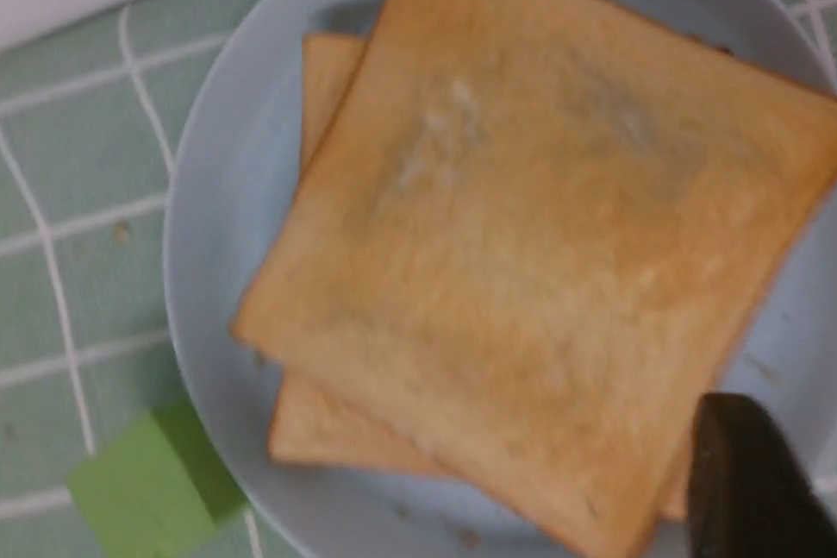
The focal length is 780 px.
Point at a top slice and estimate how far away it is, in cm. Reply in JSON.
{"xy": [537, 248], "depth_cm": 19.5}
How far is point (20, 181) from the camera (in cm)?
27.3
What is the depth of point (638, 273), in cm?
19.0
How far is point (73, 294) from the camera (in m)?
0.266
